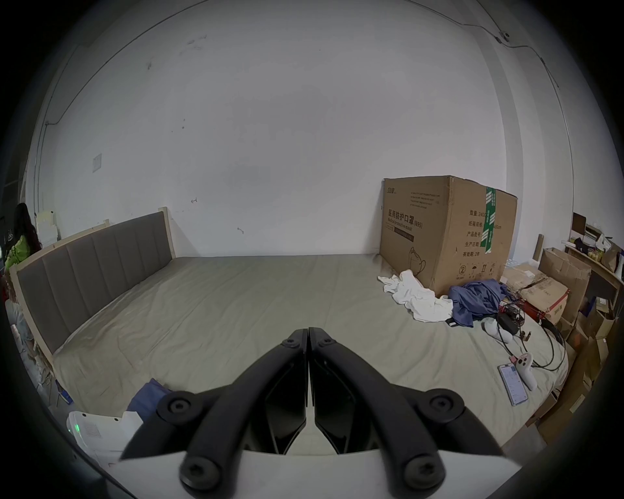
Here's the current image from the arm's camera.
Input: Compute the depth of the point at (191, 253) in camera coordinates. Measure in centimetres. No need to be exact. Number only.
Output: 118
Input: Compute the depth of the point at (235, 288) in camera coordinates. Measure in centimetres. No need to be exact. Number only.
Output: 76
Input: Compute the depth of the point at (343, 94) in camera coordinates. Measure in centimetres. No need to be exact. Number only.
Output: 87
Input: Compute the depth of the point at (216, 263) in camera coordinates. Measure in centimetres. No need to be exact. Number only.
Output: 104
